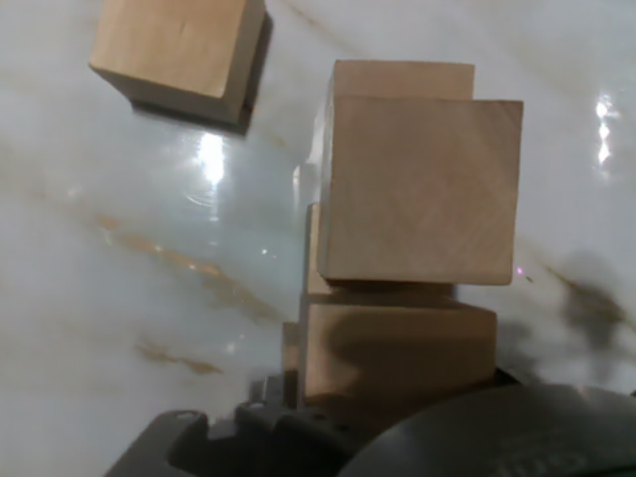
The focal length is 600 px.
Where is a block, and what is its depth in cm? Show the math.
Pixel: (422, 157)
Edges: (417, 281), (423, 99)
Size in pixels = sqrt((423 - 417)^2 + (281 - 99)^2) = 182 px
True size ≈ 5.7 cm
Depth = focal length * true size / size in pixels = 600 * 5.7 / 182 = 18.8 cm
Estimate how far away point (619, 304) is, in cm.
31.1
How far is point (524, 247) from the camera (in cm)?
31.0
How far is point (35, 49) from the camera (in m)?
0.302
